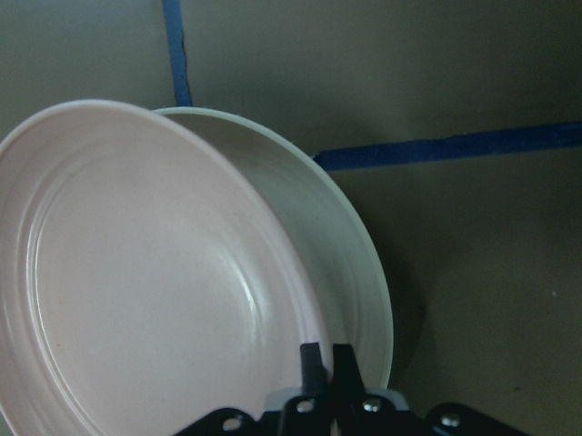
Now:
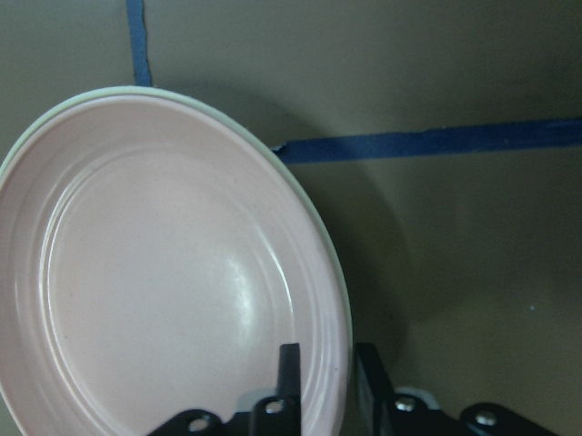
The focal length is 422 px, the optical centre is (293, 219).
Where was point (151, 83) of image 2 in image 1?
[191, 103]
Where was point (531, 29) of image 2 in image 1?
[540, 44]
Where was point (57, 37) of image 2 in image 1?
[101, 65]
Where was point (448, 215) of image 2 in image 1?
[472, 213]
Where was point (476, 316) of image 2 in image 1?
[502, 304]
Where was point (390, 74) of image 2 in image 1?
[414, 88]
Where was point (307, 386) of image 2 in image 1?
hidden
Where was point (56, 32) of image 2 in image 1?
[100, 60]
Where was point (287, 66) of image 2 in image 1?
[319, 84]
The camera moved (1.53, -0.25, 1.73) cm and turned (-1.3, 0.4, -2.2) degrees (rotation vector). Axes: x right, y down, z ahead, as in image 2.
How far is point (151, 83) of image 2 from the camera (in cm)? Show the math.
Match in image 1: (191, 103)
Lens distortion: small
Without the rotation = (191, 103) rotated by (1.3, -0.4, 2.2) degrees = (192, 89)
Parallax in x = 192 - 151 = 41 px
Pixels from centre = 192 - 293 = -101 px
Depth = (focal length · move right - pixels from centre · move ahead) / parallax = (422 · 1.53 - (-101) · 1.73) / 41 = (645.66 - (-174.73)) / 41 = 820.39 / 41 = 20.0 cm
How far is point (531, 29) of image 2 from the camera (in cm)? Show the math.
Match in image 1: (540, 44)
Lens distortion: small
Without the rotation = (540, 44) rotated by (1.3, -0.4, 2.2) degrees = (545, 43)
Parallax in x = 545 - 531 = 14 px
Pixels from centre = 545 - 293 = 252 px
Depth = (focal length · move right - pixels from centre · move ahead) / parallax = (422 · 1.53 - 252 · 1.73) / 14 = (645.66 - 435.96) / 14 = 209.7 / 14 = 15.0 cm
